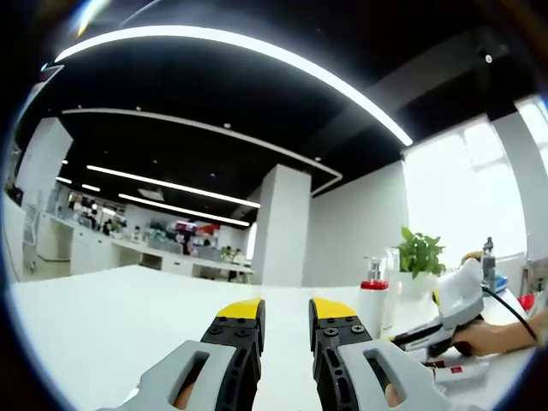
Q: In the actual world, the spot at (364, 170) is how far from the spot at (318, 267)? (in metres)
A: 2.12
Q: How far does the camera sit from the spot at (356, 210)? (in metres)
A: 3.06
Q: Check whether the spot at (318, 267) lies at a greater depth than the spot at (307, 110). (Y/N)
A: Y
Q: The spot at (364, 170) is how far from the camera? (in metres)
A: 3.02
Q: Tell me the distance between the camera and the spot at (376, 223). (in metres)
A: 2.58
